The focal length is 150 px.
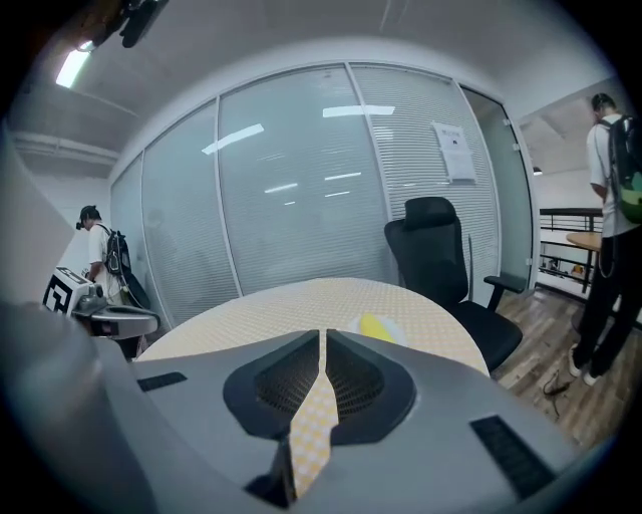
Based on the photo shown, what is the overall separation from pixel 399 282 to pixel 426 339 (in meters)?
0.756

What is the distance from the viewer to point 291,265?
0.980m

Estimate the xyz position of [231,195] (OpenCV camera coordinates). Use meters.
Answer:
(-0.623, -0.430, 0.918)

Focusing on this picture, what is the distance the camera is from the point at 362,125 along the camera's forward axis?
809mm

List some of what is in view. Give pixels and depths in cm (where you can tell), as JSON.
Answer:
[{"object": "cob", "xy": [377, 326], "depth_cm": 30.6}, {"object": "backpack", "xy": [630, 189]}]

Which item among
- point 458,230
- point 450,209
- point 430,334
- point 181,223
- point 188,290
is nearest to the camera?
point 430,334

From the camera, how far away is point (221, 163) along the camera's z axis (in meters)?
0.880

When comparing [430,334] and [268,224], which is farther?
[268,224]

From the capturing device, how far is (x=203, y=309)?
1.074 metres

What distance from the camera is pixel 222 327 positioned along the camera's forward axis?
0.467 meters

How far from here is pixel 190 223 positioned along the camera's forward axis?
37.84 inches

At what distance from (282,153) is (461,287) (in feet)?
4.637

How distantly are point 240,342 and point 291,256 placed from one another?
0.649 m

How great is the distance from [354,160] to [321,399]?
1093mm

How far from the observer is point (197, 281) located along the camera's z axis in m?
1.036

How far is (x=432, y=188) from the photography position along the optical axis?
850 mm

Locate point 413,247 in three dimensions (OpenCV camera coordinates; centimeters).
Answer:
(51.6, -5.5, 77.0)

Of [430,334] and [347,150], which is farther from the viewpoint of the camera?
[347,150]
